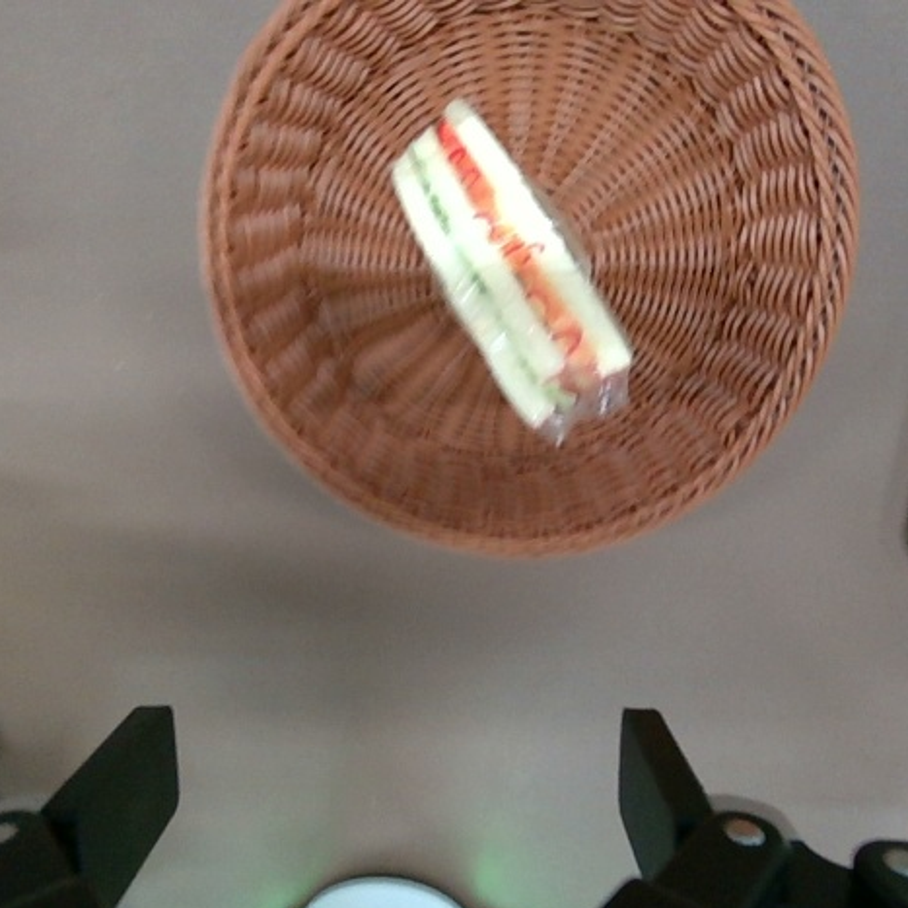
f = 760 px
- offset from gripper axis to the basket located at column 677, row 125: 0.11 m right; 0.18 m up
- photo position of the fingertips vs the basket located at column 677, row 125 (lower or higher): lower
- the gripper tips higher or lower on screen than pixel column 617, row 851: higher
